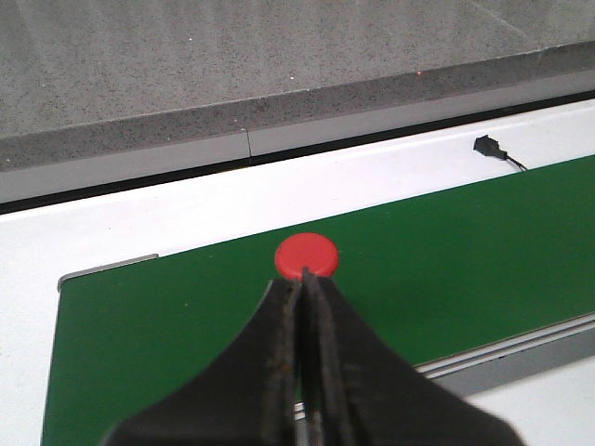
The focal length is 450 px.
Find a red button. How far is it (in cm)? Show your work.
Pixel: (310, 250)
Edge pixels: (275, 259), (337, 251)
Apparent size = √((337 − 275)² + (259 − 251)²) = 63 px
Real size ≈ 3.1 cm
Depth = focal length × real size / apparent size = 450 × 3.1 / 63 = 22.1 cm
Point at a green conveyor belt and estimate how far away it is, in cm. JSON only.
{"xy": [456, 269], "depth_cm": 35.0}
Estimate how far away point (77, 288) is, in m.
0.357
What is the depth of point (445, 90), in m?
0.568
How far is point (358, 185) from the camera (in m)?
0.537
